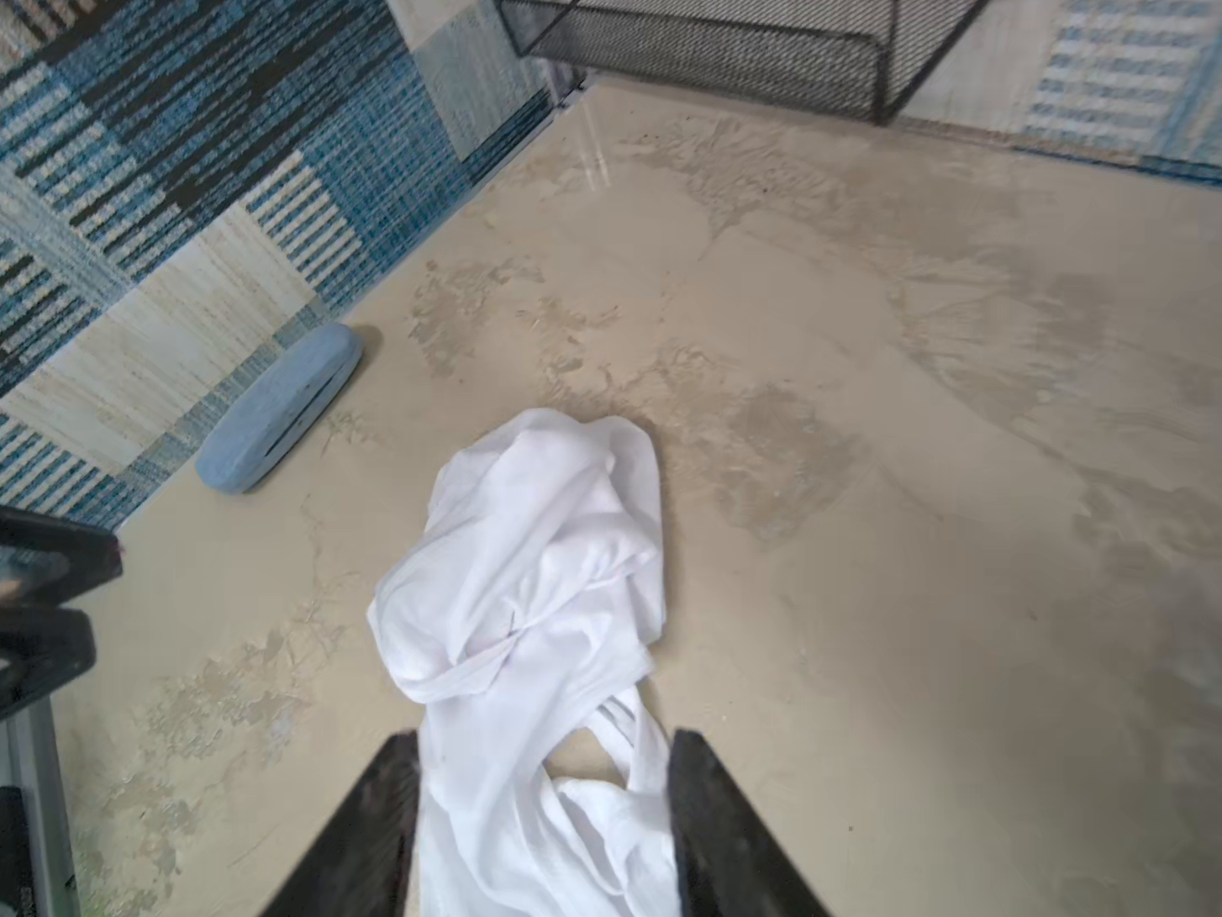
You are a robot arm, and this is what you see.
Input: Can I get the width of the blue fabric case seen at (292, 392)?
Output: 5.6 centimetres.
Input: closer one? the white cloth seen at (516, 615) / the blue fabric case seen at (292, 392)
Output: The white cloth.
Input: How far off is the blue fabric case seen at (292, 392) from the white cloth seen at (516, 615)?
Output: 27.9 centimetres.
